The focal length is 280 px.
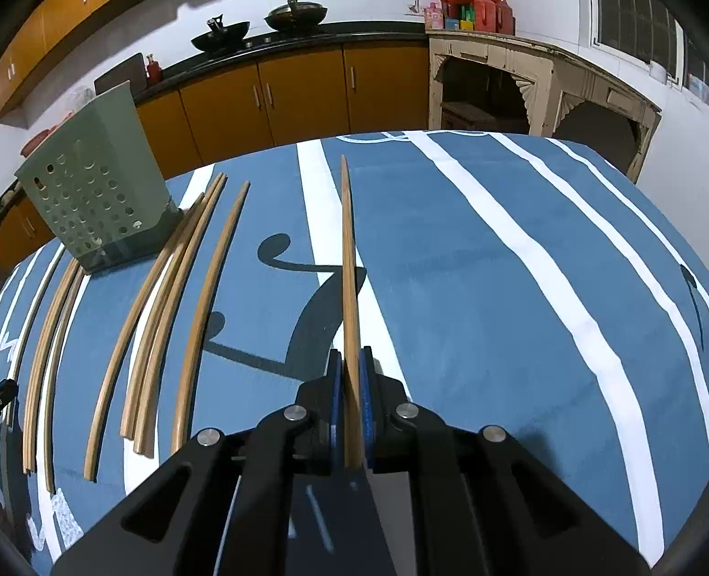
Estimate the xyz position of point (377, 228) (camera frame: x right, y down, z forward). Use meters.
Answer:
(0.016, -0.042, 0.196)

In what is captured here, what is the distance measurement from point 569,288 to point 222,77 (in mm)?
1394

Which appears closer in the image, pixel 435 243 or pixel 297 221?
pixel 435 243

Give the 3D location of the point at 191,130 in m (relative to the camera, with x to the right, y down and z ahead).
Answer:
(-0.782, -0.756, 1.029)

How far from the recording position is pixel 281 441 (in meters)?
0.06

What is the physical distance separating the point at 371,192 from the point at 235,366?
0.17 metres

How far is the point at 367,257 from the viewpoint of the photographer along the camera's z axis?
0.18 meters

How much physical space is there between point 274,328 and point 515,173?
0.927 ft

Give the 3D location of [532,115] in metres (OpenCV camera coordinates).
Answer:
(0.495, -0.476, 0.554)

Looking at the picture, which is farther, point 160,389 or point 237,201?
point 237,201

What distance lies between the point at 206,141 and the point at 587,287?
148.2cm

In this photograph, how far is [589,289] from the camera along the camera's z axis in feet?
0.49

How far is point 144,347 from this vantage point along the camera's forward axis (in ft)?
0.45

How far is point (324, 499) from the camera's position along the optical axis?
0.303 feet

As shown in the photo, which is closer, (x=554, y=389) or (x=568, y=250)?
(x=554, y=389)

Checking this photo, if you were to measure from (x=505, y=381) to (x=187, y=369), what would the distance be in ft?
0.54

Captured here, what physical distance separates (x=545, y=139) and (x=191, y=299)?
0.52 meters

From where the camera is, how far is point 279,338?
144 millimetres

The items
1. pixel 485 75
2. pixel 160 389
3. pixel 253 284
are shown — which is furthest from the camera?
pixel 485 75

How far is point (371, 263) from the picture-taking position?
0.17 meters

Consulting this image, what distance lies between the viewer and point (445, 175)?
24.3 centimetres

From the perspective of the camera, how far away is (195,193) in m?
0.26

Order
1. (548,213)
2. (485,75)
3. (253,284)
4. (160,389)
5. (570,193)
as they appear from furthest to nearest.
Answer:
(485,75) → (570,193) → (548,213) → (253,284) → (160,389)
